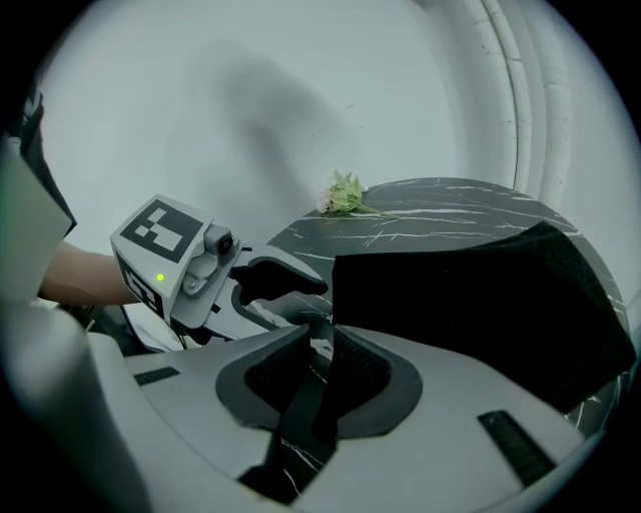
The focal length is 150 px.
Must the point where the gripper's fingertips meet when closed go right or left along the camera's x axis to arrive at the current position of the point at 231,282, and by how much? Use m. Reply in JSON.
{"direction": "left", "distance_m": 0.074}

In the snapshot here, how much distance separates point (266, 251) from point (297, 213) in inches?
15.01

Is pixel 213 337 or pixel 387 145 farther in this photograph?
pixel 387 145

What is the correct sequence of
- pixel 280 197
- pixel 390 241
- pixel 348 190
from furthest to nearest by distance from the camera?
pixel 280 197 → pixel 348 190 → pixel 390 241

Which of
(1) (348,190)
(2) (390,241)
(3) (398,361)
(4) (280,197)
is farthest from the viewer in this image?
(4) (280,197)

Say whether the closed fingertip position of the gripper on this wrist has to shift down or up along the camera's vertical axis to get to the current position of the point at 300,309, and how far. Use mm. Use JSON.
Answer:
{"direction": "down", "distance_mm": 25}

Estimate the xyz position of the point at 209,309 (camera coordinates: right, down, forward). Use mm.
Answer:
(-88, 42, 101)

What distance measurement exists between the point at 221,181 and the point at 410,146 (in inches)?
27.05

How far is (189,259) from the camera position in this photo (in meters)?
0.093

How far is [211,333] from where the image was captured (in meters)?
0.098

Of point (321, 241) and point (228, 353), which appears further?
point (321, 241)

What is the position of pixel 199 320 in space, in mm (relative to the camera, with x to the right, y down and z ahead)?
(-93, 49, 93)

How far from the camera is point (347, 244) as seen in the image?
296mm

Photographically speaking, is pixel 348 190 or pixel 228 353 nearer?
pixel 228 353

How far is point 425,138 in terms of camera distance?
442 mm

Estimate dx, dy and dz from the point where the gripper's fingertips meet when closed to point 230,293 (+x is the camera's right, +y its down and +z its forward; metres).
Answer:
(-0.071, -0.021, 0.011)

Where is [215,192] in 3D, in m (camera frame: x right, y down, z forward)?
(-0.346, -0.207, 0.418)

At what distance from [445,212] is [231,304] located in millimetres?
381

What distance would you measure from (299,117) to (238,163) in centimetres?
23.8

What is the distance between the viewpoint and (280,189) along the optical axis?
470 mm

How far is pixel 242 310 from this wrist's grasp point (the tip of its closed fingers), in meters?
0.059

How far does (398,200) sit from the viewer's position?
0.361 m

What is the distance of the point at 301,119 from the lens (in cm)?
37.3

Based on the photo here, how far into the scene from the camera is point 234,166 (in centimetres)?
39.8

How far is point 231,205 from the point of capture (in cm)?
45.2

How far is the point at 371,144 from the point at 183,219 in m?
0.571

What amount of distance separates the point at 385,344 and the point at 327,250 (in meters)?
0.236
